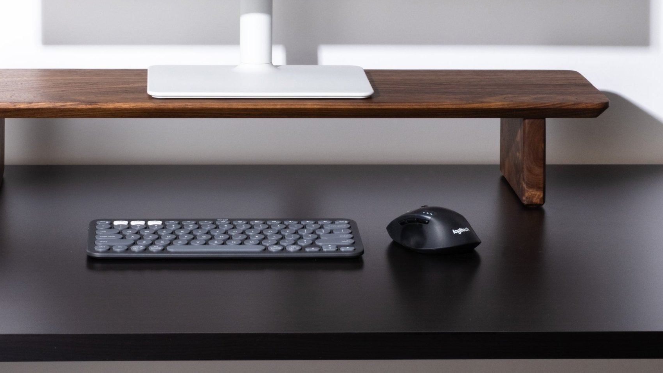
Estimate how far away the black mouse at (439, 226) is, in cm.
208.1
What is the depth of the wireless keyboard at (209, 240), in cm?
207.5
